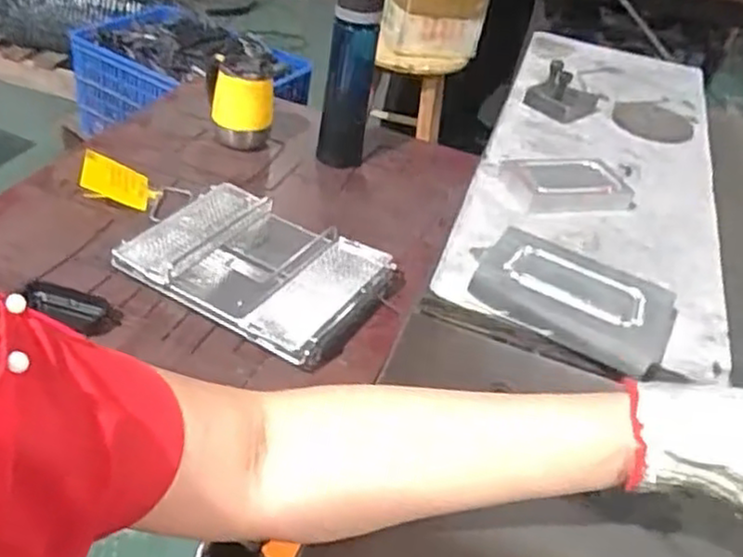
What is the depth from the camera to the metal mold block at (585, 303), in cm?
56.1
